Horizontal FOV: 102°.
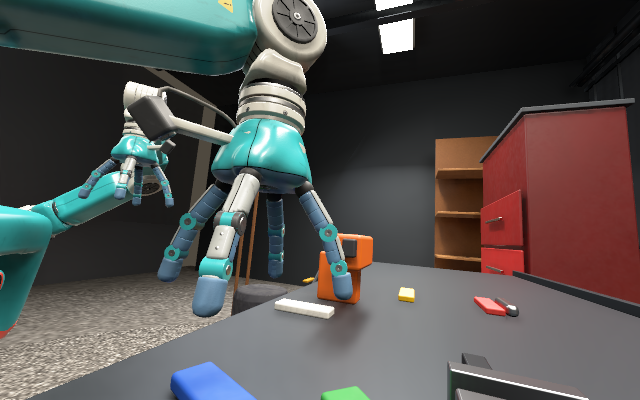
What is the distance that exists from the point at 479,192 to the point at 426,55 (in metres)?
2.465

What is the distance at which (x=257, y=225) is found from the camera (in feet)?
19.044

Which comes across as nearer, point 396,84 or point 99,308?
point 99,308

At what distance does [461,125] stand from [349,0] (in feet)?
9.238

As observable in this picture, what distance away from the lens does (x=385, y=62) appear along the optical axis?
4.636 metres

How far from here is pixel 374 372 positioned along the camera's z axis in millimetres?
339

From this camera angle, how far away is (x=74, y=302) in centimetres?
321.5

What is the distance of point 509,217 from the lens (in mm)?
2206

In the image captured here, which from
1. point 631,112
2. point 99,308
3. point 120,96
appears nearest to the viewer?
point 99,308

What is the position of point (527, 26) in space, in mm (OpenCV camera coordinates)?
(2949, -2465, 3682)

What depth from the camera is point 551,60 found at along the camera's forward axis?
14.111 feet

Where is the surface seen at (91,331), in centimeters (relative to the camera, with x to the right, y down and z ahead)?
(-213.2, 122.7, 241.7)

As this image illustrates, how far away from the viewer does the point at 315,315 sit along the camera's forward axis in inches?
21.46

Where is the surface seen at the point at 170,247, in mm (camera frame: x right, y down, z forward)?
(-124, 39, 215)

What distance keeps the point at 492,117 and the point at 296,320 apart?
5.331 m

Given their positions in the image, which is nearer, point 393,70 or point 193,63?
point 193,63

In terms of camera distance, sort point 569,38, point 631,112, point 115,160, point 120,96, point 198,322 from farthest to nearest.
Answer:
1. point 120,96
2. point 569,38
3. point 631,112
4. point 198,322
5. point 115,160

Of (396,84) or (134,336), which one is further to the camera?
(396,84)

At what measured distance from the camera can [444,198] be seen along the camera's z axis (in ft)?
13.104

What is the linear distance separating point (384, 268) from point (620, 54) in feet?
15.463

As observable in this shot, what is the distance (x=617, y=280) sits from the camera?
1.716 metres

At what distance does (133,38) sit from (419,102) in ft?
18.183

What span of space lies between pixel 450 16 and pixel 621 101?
2.594m
